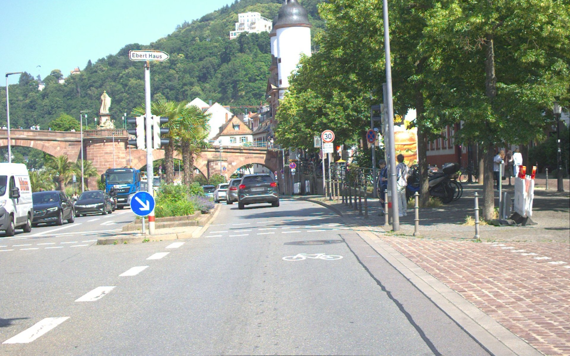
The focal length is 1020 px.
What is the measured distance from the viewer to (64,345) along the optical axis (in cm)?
896

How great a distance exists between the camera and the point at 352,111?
173 ft

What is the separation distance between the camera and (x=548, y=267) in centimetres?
1387

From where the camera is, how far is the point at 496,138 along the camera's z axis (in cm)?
2359

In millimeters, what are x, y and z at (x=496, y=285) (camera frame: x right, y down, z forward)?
(2556, 1326, 12185)

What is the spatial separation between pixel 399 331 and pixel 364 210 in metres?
23.3

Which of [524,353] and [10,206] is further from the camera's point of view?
[10,206]

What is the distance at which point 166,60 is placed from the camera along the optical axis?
87.6ft

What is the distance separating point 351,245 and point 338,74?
1243 centimetres

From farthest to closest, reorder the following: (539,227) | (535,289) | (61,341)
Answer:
(539,227), (535,289), (61,341)

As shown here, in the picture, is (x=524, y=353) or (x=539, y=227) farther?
(x=539, y=227)

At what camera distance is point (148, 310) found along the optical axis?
36.4 feet

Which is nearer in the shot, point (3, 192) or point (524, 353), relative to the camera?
point (524, 353)

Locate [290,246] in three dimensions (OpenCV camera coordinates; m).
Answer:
(0.14, 1.41, 20.15)

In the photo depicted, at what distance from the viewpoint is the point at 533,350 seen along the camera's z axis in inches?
315

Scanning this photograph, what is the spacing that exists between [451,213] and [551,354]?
21.5 m

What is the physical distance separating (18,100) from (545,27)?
3340 centimetres

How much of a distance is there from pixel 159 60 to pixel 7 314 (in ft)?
52.5

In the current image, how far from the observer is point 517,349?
809 cm

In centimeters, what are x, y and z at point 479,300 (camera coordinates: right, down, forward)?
(211, 134, 1092)

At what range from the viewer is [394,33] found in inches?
876

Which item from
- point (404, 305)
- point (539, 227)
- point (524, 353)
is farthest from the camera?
point (539, 227)

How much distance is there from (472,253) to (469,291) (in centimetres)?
505
